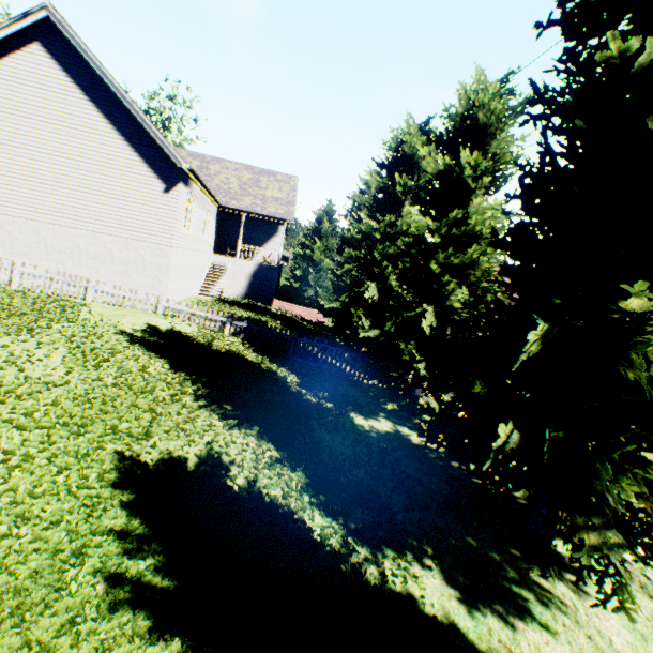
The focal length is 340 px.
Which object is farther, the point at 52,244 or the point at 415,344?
the point at 52,244

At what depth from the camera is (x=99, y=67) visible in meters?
12.8

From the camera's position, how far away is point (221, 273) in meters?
24.9

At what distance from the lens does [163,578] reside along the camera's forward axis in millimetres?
3539

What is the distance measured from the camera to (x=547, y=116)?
538 cm

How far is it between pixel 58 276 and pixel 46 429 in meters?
10.1

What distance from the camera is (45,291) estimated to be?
1272 cm

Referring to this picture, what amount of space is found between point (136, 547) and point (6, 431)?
2739 millimetres

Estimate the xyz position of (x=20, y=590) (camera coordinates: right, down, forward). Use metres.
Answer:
(-2.68, 2.32, 2.98)

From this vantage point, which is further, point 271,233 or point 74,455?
point 271,233

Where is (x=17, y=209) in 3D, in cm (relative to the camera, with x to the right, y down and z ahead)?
(-1250, -474, 1358)

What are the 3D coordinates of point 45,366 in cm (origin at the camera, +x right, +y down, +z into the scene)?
(-565, 81, 678)

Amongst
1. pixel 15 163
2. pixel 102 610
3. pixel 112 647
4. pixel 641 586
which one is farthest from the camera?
pixel 15 163

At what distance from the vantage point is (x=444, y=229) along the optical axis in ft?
31.2

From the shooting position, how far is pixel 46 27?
12.7 m

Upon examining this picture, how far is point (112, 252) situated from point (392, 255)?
12021mm

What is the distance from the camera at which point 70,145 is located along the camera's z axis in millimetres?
13489

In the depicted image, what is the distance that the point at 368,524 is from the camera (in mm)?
5811

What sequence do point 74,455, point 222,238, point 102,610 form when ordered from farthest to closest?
point 222,238, point 74,455, point 102,610

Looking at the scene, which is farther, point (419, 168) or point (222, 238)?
point (222, 238)

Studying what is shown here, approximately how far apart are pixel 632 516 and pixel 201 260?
21868mm

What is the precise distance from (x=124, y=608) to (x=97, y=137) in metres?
16.4

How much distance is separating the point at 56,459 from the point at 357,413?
770cm
